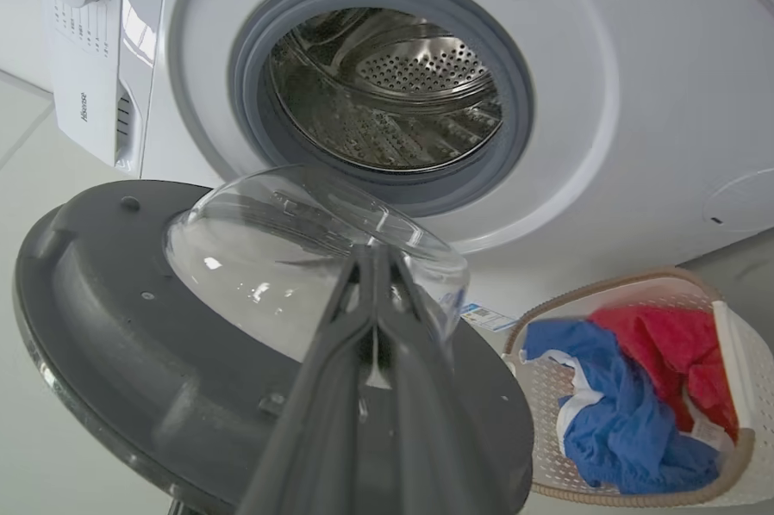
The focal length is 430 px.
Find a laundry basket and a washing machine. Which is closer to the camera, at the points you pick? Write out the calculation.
Laundry basket: pixel (760, 467), depth ≈ 34.5 cm
Washing machine: pixel (561, 83), depth ≈ 40.1 cm
Depths: 34.5 < 40.1
Closer to the camera: laundry basket
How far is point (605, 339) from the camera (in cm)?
55.1
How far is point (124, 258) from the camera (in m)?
0.285
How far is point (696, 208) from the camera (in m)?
0.477
